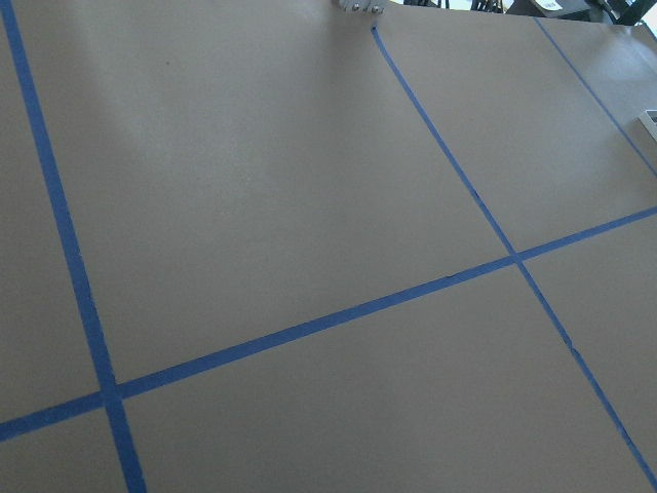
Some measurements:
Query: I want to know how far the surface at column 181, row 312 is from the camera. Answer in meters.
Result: around 0.33 m
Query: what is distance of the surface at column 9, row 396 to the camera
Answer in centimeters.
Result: around 27 cm
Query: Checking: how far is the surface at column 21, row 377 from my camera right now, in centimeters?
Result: around 28 cm
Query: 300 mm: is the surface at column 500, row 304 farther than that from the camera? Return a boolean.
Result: true
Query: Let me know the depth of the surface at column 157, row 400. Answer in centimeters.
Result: around 30 cm
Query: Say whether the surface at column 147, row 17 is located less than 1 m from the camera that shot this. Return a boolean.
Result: true
